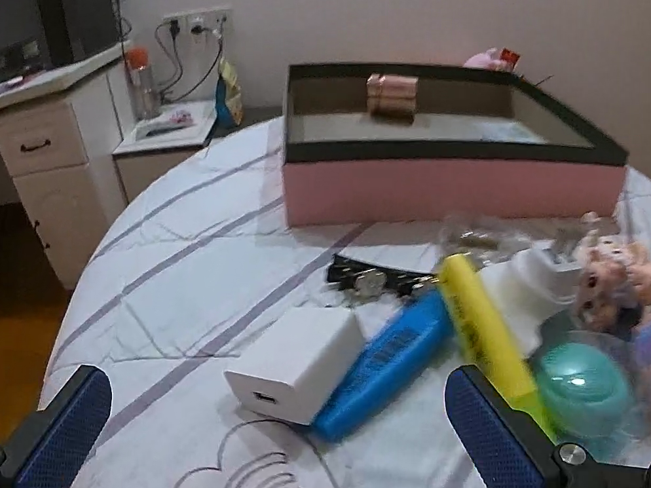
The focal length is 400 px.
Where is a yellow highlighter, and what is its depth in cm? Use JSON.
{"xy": [486, 339], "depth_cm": 14.9}
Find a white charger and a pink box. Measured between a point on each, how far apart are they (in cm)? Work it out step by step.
White charger: at (297, 363), depth ~ 14.6 cm
Pink box: at (489, 144), depth ~ 23.0 cm
Gap in the image plane ~ 17.3 cm
Depth gap = 23.0 - 14.6 = 8.4 cm
Total distance = sqrt(gap in the image plane**2 + depth gap**2) = sqrt(17.3**2 + 8.4**2) = 19.2 cm
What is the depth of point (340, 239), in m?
0.255
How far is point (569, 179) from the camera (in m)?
0.236
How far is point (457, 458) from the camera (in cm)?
13.3
